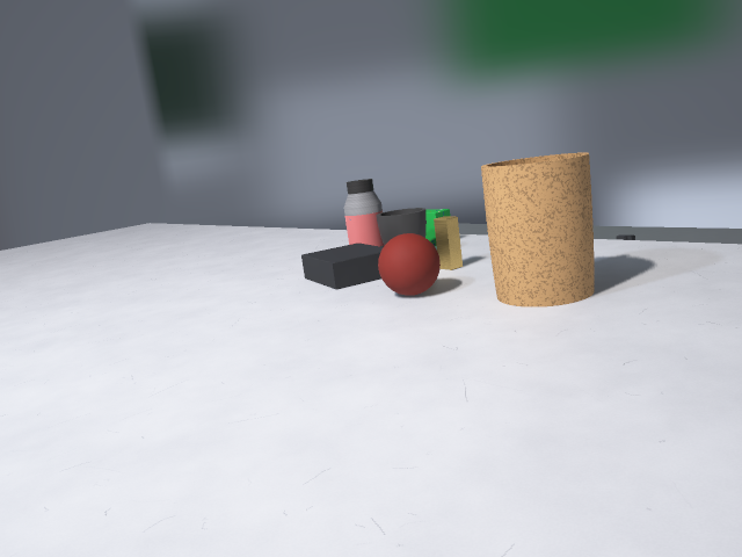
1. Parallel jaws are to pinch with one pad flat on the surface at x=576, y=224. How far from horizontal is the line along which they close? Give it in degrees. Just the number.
1
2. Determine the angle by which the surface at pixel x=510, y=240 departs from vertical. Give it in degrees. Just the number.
1
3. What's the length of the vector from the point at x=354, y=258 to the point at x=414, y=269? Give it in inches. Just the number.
4.2
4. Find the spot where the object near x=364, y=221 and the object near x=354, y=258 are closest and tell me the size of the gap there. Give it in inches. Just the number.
0.8
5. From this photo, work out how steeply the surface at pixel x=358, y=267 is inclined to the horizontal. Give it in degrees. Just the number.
90
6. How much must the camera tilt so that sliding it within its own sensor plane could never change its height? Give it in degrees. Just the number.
78
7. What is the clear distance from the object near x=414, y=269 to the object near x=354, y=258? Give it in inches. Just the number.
2.2
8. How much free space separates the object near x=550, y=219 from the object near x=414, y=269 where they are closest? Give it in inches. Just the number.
1.9
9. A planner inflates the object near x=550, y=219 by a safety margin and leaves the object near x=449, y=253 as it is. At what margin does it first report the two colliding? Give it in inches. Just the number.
4.0
